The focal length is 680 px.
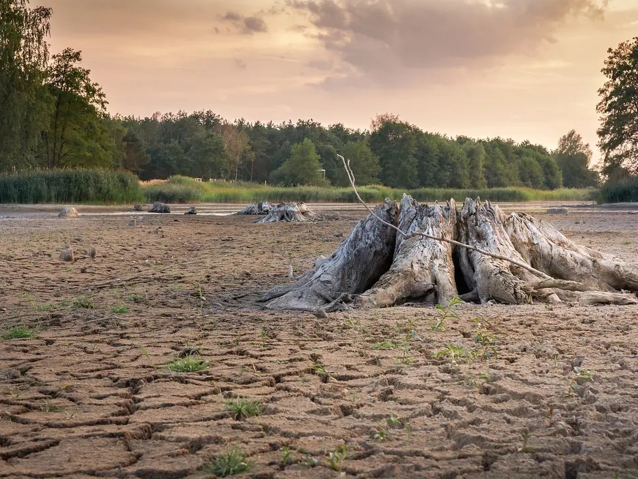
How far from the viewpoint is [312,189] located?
4959cm

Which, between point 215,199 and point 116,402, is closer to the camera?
point 116,402

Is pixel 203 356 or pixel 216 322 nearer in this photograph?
pixel 203 356

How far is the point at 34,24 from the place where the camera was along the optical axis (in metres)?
44.5

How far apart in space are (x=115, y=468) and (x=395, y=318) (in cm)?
352

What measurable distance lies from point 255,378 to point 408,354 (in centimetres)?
112

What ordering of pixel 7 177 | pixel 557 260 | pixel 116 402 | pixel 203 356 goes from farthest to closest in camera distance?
pixel 7 177 → pixel 557 260 → pixel 203 356 → pixel 116 402

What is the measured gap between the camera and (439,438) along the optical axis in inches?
123

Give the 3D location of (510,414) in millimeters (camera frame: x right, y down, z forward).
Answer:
(961, 878, 3410)

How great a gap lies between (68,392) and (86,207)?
27760 millimetres

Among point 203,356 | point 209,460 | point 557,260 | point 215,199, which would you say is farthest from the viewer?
point 215,199

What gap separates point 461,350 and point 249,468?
227cm

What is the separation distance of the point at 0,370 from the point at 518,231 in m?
5.51

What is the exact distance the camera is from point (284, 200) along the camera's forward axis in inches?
1708

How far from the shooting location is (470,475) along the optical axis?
2.70m

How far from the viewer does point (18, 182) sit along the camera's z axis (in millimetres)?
31138

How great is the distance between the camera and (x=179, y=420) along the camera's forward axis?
11.2 ft

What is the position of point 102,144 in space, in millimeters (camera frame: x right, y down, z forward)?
(-18454, -8109, 57156)

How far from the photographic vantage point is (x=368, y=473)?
2.72 m

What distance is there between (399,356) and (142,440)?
1.98 meters

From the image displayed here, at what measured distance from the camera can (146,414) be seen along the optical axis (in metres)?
3.52

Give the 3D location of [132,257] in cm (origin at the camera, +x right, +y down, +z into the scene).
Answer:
(-333, 33, 1203)

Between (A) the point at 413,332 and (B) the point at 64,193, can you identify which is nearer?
(A) the point at 413,332
